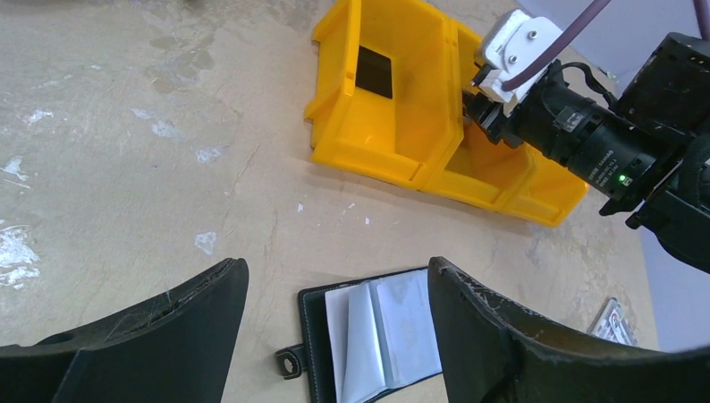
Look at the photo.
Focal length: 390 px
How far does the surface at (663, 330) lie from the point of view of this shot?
66.6 cm.

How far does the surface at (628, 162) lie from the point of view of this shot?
28.9 cm.

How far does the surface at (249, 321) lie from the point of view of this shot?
29.0 cm.

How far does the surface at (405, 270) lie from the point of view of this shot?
38.5 cm.

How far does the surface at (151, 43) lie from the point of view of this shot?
30.0 cm.

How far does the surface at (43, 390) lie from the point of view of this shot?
5.2 cm.

